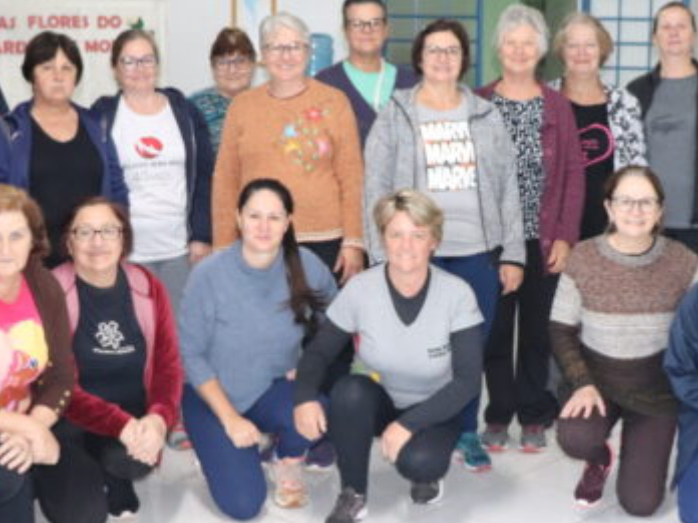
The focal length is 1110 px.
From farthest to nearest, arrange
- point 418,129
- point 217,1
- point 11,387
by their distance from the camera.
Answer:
point 217,1 > point 418,129 > point 11,387

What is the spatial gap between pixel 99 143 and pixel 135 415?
906 mm

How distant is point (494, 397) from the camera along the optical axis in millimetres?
3959

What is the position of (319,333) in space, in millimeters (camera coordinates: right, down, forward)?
(-87, 219, 3370)

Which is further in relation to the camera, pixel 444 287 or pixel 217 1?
pixel 217 1

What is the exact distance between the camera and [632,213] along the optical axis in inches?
129

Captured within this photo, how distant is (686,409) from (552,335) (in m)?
0.46

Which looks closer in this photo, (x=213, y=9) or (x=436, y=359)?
(x=436, y=359)

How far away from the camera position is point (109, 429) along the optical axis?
3296 mm

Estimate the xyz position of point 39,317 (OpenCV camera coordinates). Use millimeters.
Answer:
(-848, 155, 3070)

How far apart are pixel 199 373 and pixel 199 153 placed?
0.89 m

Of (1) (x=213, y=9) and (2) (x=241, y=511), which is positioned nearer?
(2) (x=241, y=511)

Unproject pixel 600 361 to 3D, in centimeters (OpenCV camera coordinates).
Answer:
(78, 31, 343)

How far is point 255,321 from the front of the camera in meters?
3.40

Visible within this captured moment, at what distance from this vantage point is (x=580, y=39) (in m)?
3.79

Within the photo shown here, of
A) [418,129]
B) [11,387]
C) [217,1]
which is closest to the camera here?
[11,387]

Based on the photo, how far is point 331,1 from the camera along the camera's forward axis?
23.8 feet

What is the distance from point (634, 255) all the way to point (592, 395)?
45cm

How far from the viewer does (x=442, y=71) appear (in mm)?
3587

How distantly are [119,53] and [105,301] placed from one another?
0.92m

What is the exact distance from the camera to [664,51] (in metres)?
3.96

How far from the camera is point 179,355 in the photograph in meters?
3.47

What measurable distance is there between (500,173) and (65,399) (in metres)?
1.54
